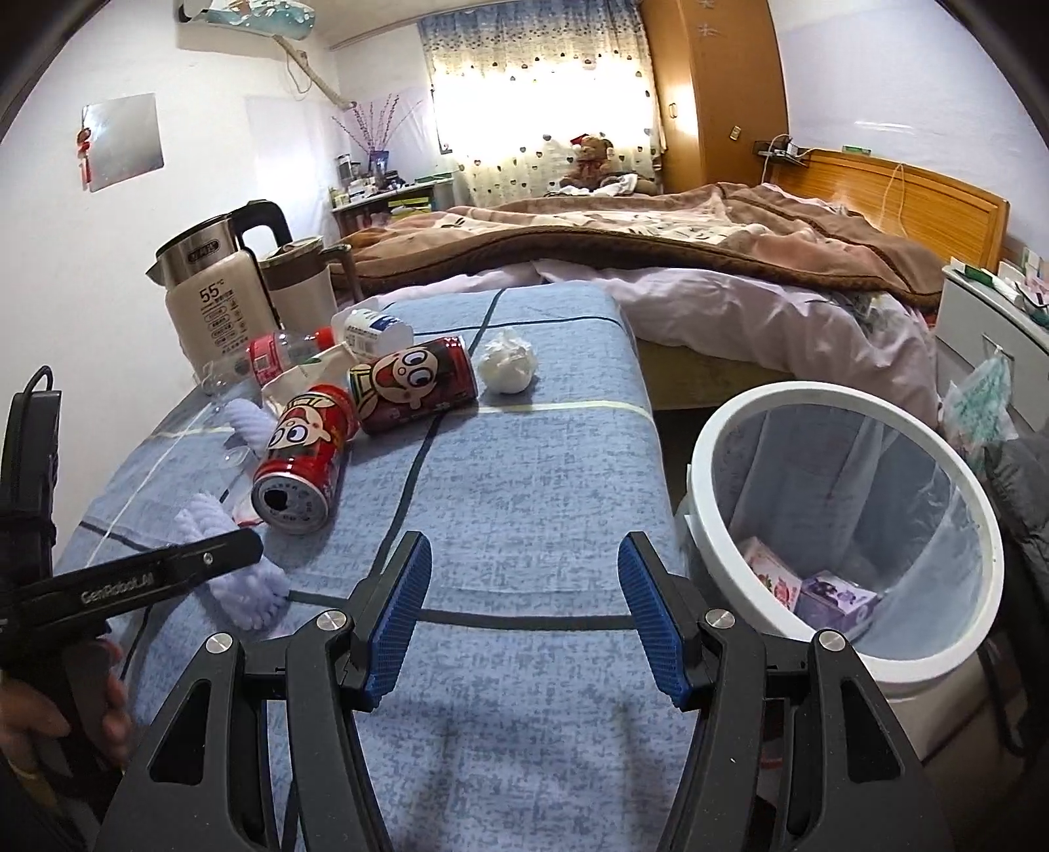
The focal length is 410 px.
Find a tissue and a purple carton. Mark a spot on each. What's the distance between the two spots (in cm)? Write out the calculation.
Tissue: at (508, 365), depth ≈ 27.0 cm
Purple carton: at (832, 601), depth ≈ 23.0 cm
Offset across the image ≈ 31.1 cm
Depth offset = 27.0 − 23.0 = 4.0 cm
Total distance = √(offset across the image² + depth offset²) = √(31.1² + 4.0²) = 31.4 cm
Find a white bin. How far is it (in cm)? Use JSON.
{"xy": [832, 474], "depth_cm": 26.5}
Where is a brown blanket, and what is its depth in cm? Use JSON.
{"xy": [825, 250], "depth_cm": 62.2}
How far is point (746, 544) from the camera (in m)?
0.274
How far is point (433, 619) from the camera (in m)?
0.160
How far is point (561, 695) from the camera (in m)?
0.127
